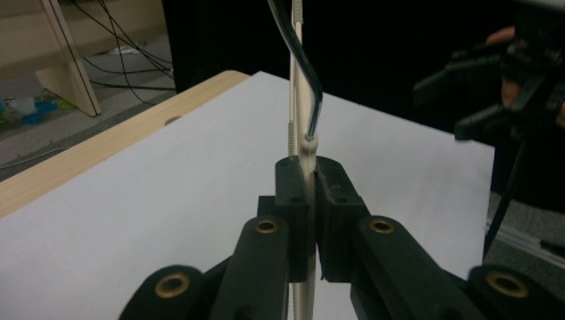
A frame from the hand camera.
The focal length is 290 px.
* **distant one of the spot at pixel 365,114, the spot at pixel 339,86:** the spot at pixel 339,86
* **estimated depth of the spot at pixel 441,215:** 385 mm
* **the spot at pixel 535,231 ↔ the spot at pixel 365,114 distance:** 1210 mm
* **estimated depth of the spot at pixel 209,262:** 312 mm
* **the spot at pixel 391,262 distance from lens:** 57 mm
